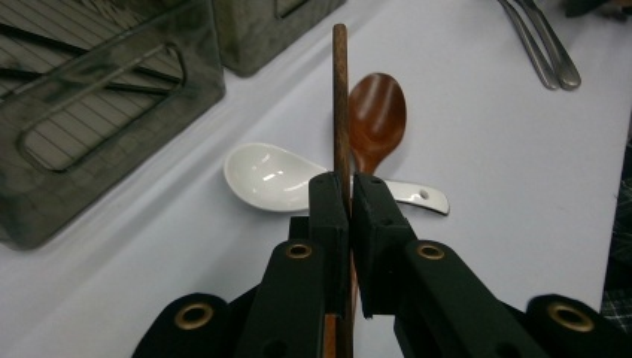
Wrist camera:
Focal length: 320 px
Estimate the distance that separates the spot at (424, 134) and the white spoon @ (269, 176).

It's about 11.8 cm.

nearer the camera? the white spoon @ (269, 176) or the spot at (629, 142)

Looks like the white spoon @ (269, 176).

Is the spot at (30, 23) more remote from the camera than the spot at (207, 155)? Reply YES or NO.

YES

